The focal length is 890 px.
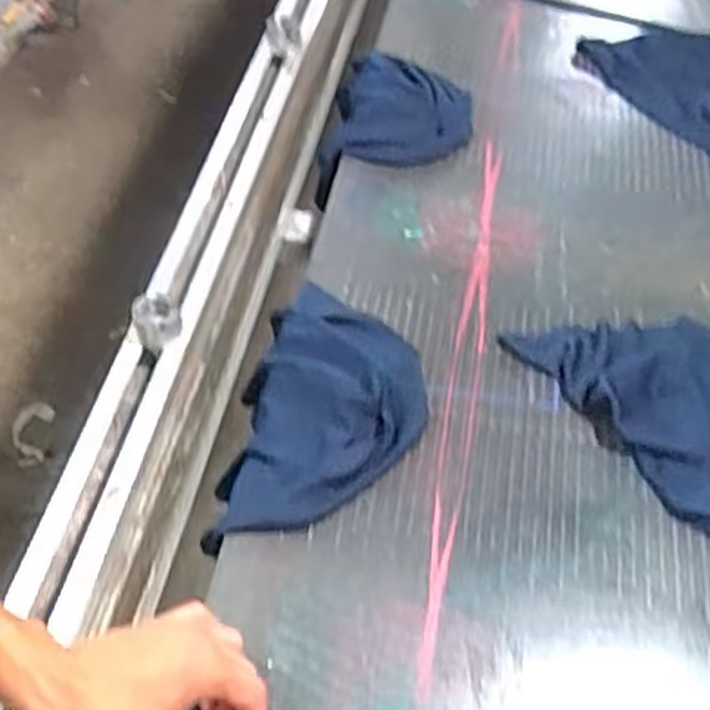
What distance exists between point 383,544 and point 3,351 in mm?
1383

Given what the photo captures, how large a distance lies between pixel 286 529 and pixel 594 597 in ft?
0.731

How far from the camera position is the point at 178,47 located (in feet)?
8.229

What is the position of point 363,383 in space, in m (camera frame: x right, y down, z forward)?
(0.006, 0.023, 0.717)

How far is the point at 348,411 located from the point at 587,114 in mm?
524

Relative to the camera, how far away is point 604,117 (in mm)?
1009

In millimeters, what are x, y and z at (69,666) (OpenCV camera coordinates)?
(-153, 167, 477)

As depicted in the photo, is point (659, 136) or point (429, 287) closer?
point (429, 287)

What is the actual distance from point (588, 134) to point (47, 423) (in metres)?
1.134

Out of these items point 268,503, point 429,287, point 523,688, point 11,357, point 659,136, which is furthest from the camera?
point 11,357

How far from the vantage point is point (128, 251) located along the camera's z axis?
2.081m

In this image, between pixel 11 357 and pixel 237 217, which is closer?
pixel 237 217

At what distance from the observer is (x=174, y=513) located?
0.655m

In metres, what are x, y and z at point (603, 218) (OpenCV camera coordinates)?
(0.248, -0.137, 0.890)

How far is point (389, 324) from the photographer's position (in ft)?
2.506

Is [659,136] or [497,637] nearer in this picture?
[497,637]

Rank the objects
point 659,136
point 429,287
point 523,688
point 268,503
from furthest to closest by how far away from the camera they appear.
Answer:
point 659,136 → point 429,287 → point 268,503 → point 523,688

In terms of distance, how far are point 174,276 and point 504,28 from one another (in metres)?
0.595

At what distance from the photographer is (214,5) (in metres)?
2.609

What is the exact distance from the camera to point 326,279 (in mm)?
817

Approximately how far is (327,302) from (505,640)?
1.047 feet

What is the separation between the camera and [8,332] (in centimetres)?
184.8

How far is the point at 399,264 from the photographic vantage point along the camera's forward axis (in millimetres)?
823
